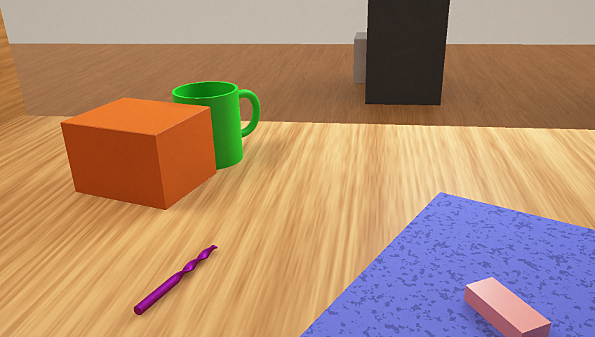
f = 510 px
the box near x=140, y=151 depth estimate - 47.7 centimetres
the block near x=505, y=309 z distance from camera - 32.8 centimetres
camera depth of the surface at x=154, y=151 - 47.1 centimetres
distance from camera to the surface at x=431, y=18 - 269.6 centimetres
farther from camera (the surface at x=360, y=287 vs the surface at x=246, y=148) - the surface at x=246, y=148
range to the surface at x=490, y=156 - 59.7 centimetres
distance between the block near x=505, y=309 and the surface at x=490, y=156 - 30.4 centimetres
